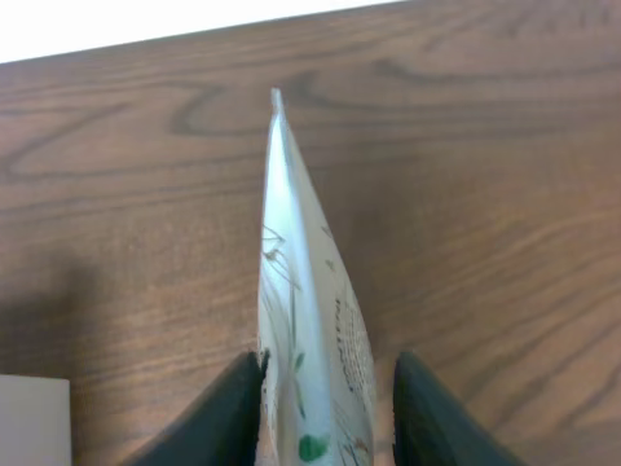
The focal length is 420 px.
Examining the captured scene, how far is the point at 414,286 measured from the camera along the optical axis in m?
0.270

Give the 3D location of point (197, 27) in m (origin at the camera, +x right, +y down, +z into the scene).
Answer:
(-0.094, -0.171, 0.351)

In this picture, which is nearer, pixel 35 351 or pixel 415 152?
pixel 35 351

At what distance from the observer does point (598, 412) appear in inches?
9.38

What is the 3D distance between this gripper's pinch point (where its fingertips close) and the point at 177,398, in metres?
0.186

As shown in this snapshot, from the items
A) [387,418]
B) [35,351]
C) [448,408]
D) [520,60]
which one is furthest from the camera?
[520,60]

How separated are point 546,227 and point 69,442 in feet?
1.069

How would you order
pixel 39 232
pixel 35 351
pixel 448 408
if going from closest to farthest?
pixel 448 408 < pixel 35 351 < pixel 39 232

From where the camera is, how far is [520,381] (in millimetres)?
246

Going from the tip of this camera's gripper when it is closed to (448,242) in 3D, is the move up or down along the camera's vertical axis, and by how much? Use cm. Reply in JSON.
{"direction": "up", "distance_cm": 2.8}

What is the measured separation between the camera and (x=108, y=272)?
28.0 centimetres

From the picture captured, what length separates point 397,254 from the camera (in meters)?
0.278

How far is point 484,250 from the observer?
0.278 metres

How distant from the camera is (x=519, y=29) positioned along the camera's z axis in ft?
1.151

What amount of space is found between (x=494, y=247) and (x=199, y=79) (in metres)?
0.258

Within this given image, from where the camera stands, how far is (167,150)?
1.030 feet

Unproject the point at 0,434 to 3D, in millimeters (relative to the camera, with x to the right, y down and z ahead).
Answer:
(-139, 90, 193)

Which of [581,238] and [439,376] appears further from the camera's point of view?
[581,238]

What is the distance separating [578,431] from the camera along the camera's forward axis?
235 millimetres

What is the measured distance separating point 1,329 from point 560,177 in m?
0.389

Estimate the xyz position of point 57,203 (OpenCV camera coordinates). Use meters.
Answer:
(-0.178, -0.021, 0.300)

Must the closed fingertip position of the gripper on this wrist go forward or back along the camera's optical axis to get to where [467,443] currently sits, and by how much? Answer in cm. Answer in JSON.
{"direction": "back", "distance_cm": 3.8}

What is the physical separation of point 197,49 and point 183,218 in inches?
6.00

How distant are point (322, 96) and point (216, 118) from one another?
0.275 feet

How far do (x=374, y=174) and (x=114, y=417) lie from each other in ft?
0.741

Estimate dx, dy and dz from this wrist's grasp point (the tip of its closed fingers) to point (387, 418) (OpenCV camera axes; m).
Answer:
(0.041, 0.073, 0.146)

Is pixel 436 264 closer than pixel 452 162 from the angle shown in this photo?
Yes
